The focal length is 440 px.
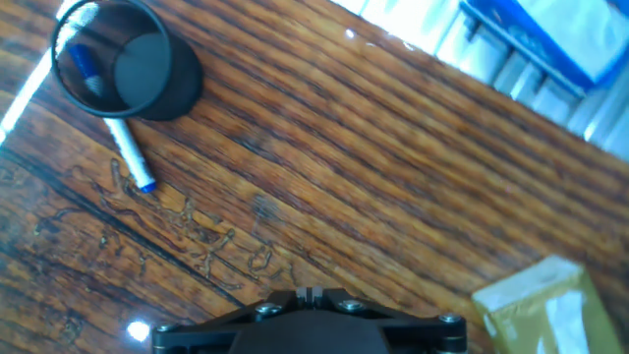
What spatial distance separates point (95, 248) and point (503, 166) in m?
0.398

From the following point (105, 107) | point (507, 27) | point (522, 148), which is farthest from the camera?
point (522, 148)

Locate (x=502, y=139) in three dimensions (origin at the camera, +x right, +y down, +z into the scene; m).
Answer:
(0.176, -0.032, 0.424)

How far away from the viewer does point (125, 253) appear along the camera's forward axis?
0.428 meters

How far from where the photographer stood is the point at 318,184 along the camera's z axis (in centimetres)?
42.6

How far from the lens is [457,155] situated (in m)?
0.425

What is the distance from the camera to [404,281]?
43.1 centimetres

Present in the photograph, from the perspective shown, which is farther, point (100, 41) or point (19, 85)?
point (19, 85)

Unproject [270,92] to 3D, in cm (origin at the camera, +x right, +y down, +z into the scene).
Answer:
(-4.4, -7.6, 42.1)

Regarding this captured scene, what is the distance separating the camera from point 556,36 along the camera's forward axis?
0.369 metres

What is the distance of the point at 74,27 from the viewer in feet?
1.098

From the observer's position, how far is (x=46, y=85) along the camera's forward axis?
0.419 metres

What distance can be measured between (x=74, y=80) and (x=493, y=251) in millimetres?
395

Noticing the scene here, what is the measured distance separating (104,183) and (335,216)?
222 mm

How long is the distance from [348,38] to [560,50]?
0.181 m

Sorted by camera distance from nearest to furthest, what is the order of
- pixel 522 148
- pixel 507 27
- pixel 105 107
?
pixel 105 107
pixel 507 27
pixel 522 148

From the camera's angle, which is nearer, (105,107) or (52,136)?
(105,107)

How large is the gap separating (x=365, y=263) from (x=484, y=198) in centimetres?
13.0

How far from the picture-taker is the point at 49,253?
1.401 feet

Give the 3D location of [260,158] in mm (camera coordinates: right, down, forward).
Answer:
(-54, -13, 424)

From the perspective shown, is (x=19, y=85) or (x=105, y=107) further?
(x=19, y=85)

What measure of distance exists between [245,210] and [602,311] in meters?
0.329

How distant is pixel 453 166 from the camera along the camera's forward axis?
1.395 feet
